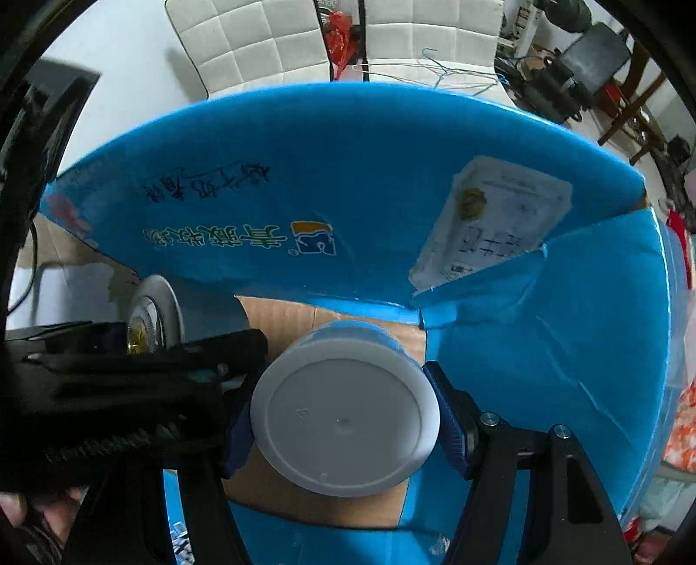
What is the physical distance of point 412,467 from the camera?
0.073 m

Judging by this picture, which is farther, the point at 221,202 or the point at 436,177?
the point at 221,202

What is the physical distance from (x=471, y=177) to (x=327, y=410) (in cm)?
7.7

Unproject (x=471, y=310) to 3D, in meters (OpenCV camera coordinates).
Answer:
(0.058, 0.007, 0.113)

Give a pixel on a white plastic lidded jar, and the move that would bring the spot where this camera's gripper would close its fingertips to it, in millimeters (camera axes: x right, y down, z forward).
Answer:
(343, 413), offset (-1, -2, -56)

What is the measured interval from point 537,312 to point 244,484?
0.640ft

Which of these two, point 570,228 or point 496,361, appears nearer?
point 570,228

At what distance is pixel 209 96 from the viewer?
588 mm

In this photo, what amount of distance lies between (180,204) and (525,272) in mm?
135

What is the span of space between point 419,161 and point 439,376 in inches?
2.87

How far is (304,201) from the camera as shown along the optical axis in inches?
3.18

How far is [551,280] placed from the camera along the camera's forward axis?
0.075 meters

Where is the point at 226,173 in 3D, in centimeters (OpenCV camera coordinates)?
(-3.7, -3.8, 7.2)

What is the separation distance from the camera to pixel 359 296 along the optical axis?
0.443 ft

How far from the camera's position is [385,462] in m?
0.073

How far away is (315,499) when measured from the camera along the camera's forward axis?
13.3 centimetres

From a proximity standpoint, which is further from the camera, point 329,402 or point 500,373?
point 500,373

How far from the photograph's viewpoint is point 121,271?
0.144m
